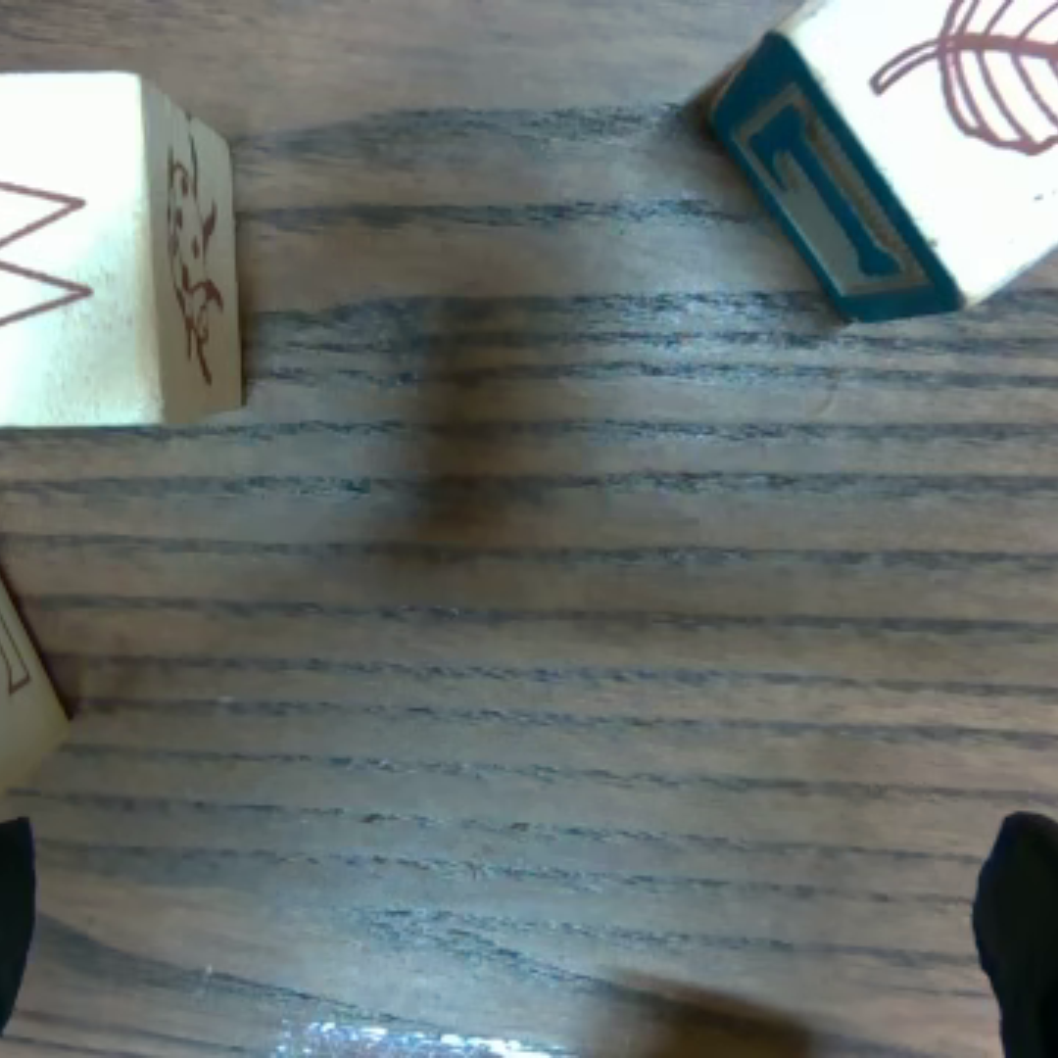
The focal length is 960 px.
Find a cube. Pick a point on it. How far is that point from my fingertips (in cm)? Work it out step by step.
Where the fingertips would meet: pixel (459, 869), depth ≈ 9.5 cm
Cube: pixel (24, 186), depth ≈ 8.2 cm
Ahead = object depth - fingertip depth = 8.2 - 9.5 = -1.3 cm
Right of the fingertips ≈ -3.8 cm
Down from the fingertips ≈ -6.4 cm
Total distance = √(ahead² + right² + down²) = √((-1.3)² + (-3.8)² + (-6.4)²) = 7.6 cm
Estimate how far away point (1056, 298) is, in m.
0.110
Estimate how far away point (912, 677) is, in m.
0.119
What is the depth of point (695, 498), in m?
0.116
